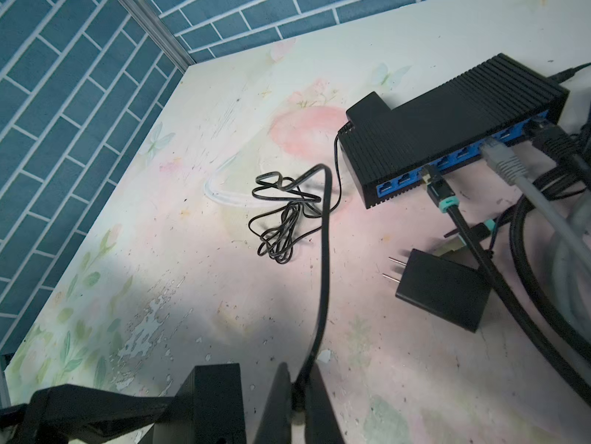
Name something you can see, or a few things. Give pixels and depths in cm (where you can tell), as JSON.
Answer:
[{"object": "switch", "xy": [444, 127], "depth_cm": 18.8}, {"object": "teal-banded cable", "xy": [434, 184]}, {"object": "thick dark cable", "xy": [564, 149]}, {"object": "power adapter", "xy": [441, 295], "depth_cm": 15.8}, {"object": "grey cable", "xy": [503, 157]}, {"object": "black cable", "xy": [324, 268]}]

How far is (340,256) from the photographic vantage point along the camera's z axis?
231 mm

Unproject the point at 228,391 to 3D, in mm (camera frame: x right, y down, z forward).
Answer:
(-38, 90, 137)

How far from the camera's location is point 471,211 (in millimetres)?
195

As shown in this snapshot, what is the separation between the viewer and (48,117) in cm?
49.6

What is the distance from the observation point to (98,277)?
0.430 metres

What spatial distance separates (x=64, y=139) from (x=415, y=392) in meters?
0.710

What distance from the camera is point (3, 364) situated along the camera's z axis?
18.86 inches

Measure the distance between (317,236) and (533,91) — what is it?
0.614ft

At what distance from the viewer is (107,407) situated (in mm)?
154

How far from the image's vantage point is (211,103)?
0.491 meters

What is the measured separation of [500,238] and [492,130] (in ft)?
0.233

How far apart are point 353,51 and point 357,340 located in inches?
13.48

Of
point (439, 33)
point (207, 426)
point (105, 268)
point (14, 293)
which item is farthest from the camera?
point (14, 293)

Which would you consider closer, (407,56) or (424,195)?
(424,195)

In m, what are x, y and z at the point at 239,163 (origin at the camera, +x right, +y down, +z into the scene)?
(-0.080, -0.078, 0.367)

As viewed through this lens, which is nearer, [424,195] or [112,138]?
[424,195]

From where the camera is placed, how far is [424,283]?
6.53 inches
